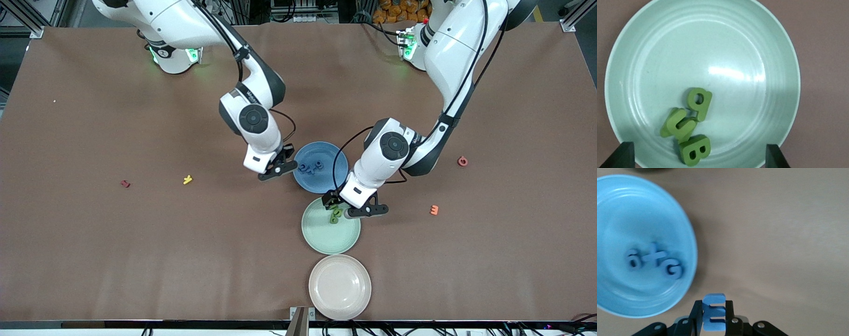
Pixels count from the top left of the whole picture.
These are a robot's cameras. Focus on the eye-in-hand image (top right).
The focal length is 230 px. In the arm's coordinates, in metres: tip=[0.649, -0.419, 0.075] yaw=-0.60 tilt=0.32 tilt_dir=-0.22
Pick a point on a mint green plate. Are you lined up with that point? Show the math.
Mint green plate: at (718, 38)
Spot straight below the gripper: (686, 134)
Offset right in the picture ≈ 0.040 m
Offset up in the picture ≈ 0.098 m
Picture right, in the arm's axes = (cos(yaw), sin(yaw)) = (cos(-0.60), sin(-0.60)) = (0.825, -0.565)
Picture up, in the arm's axes = (-sin(yaw), cos(yaw)) = (0.565, 0.825)
Move = offset right × picture right + offset up × picture up = 0.040 × (0.825, -0.565) + 0.098 × (0.565, 0.825) = (0.088, 0.058) m
Target = tip + move = (0.649, -0.419) + (0.088, 0.058) = (0.737, -0.361) m
Distance to move = √(0.088² + 0.058²) = 0.105 m
Lined up (within 0.02 m)? 0.105 ≥ 0.02, so no
